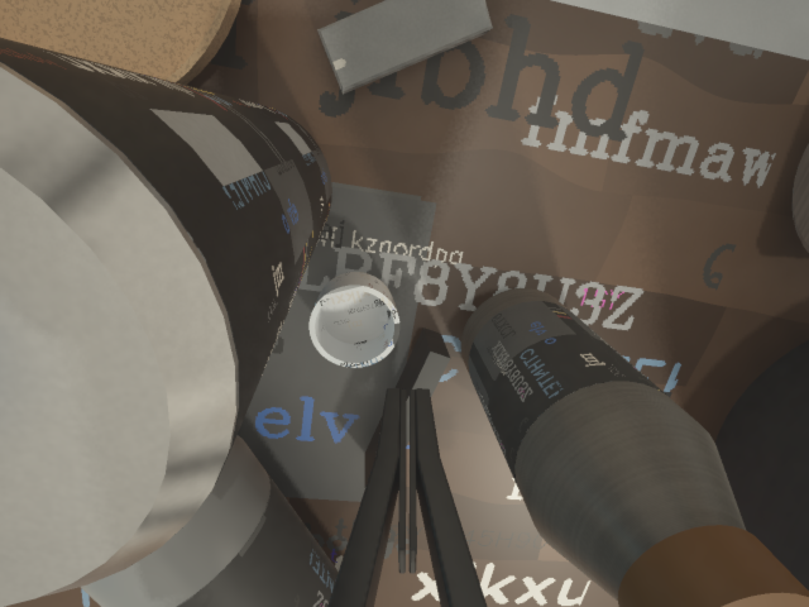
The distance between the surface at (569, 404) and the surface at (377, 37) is 0.12 m.
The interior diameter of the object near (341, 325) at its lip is 0.03 m.
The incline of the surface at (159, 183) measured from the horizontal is 89°.
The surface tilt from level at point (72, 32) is 0°.
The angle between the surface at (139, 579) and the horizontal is 7°.
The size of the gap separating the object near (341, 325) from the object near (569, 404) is 0.03 m.
